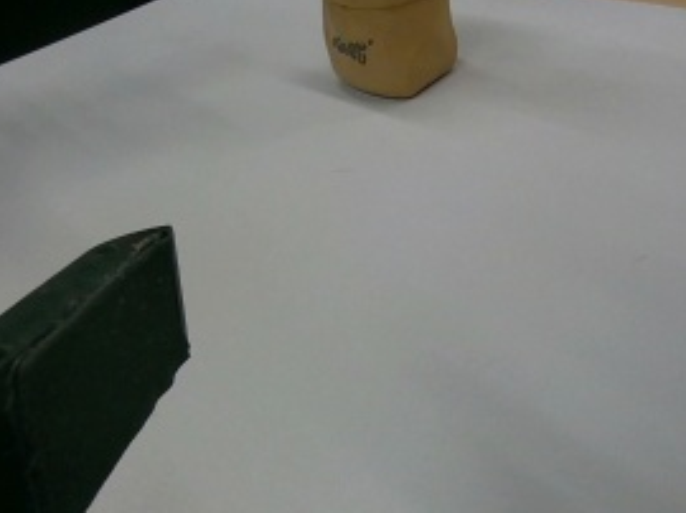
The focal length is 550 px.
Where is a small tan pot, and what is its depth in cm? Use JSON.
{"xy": [387, 24], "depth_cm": 30.9}
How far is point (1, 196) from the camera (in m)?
0.34
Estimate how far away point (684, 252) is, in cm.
20.9
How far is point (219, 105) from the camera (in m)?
0.38
